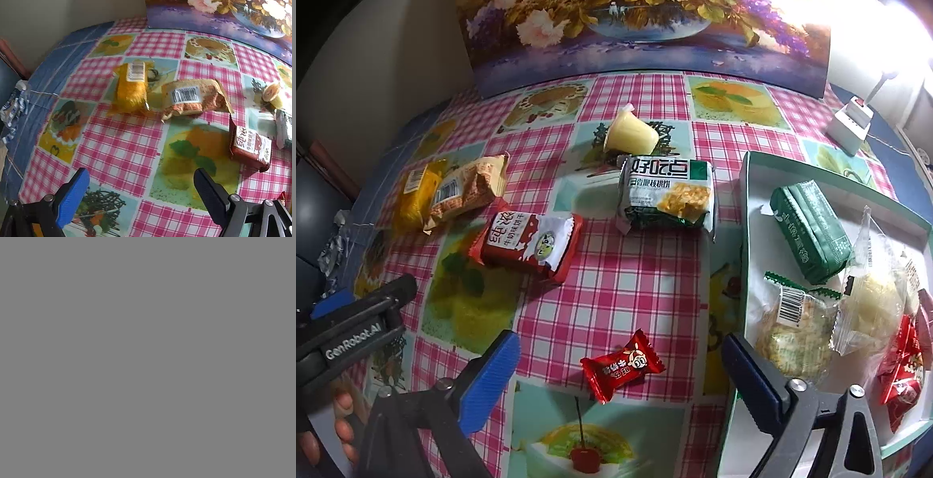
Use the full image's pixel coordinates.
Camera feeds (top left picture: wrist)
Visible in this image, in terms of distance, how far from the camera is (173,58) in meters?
0.249

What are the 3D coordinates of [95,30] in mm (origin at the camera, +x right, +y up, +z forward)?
(-185, 340, 416)

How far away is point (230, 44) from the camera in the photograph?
25.4 centimetres

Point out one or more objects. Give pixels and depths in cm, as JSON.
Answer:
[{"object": "blue cloth", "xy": [60, 63], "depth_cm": 34.9}]

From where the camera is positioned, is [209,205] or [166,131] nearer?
[209,205]

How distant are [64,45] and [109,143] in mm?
488

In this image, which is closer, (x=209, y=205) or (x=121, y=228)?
(x=209, y=205)

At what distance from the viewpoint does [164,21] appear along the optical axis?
301 mm

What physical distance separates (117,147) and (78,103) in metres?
0.127

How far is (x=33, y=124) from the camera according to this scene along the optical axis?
0.249 m

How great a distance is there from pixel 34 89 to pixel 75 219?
15.60 inches

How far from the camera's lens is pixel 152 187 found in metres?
0.152

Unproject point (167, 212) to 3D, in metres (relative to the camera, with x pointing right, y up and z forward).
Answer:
(0.027, -0.110, 0.134)

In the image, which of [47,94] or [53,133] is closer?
[53,133]

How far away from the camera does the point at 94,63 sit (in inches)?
11.54

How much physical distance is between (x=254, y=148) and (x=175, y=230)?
0.455 ft

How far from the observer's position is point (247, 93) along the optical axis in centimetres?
18.7

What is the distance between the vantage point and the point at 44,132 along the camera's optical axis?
0.750 feet
